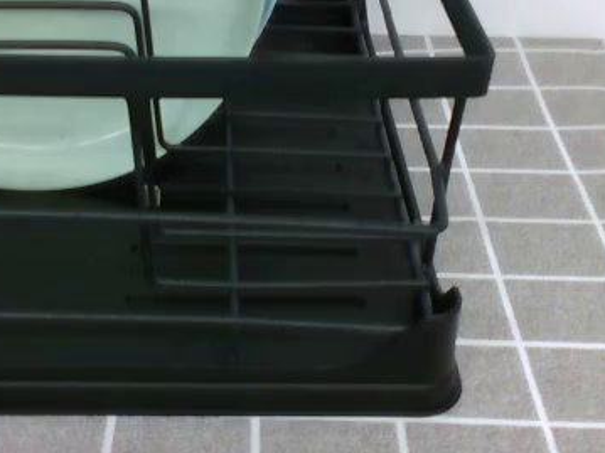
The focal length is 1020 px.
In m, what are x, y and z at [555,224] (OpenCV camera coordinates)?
(0.104, 0.000, 0.435)

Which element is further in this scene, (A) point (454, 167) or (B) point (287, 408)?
(A) point (454, 167)

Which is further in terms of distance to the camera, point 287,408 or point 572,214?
point 572,214

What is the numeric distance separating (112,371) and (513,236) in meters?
0.181

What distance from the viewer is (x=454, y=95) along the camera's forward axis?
279mm

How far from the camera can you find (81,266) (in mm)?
376

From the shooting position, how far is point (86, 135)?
40.3 centimetres

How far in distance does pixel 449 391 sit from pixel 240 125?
167 mm

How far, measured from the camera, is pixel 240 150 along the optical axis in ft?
1.410

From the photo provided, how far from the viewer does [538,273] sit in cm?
40.9

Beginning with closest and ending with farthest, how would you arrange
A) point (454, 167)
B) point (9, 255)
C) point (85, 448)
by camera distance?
point (85, 448)
point (9, 255)
point (454, 167)

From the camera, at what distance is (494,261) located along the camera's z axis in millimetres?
413

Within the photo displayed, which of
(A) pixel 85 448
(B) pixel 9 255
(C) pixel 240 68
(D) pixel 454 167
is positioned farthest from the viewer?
(D) pixel 454 167

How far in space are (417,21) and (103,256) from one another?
266 mm

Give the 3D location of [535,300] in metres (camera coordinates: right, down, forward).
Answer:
(0.087, 0.028, 0.396)

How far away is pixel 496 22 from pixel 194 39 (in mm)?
240

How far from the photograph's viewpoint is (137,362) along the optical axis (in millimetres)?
336

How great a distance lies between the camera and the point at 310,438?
1.087 feet

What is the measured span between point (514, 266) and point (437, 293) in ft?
0.217

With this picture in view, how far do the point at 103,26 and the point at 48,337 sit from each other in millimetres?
120

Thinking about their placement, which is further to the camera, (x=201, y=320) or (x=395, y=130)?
(x=395, y=130)

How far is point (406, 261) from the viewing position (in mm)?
378

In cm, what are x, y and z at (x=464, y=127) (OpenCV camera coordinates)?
(7.6, -4.7, 49.2)
